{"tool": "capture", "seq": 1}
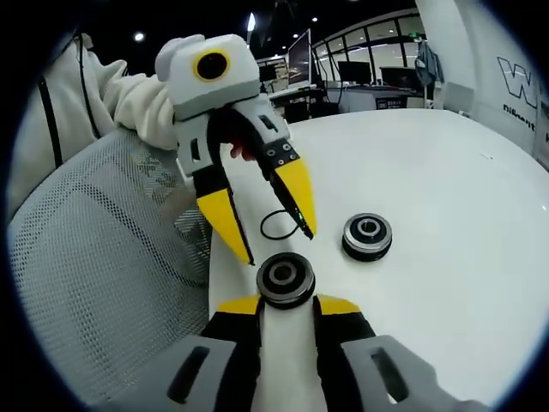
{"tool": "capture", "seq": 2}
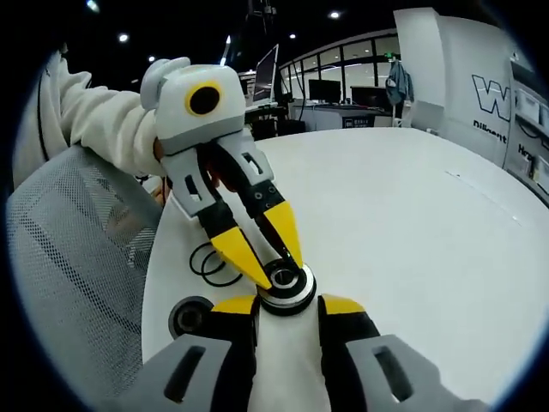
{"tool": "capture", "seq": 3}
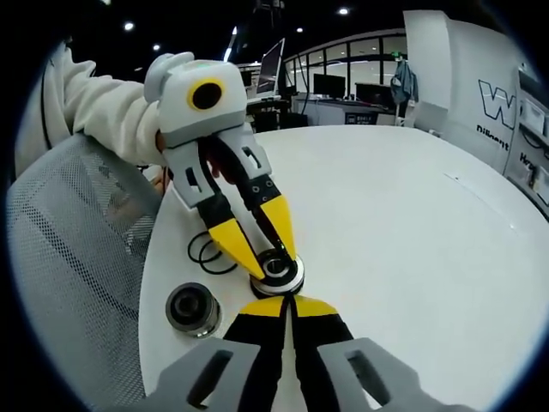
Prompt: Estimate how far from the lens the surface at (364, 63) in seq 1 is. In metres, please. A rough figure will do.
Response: 1.86 m

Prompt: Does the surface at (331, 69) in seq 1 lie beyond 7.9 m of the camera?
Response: no

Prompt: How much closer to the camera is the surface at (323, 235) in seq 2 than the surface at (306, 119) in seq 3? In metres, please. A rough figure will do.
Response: 2.11 m

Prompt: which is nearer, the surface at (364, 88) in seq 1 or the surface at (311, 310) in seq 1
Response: the surface at (311, 310) in seq 1

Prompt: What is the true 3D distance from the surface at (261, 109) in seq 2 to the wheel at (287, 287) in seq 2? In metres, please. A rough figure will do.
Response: 0.62 m

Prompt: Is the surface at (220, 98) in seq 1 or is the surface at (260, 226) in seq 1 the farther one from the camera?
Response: the surface at (260, 226) in seq 1

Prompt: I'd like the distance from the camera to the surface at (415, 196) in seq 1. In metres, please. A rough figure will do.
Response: 0.17 m

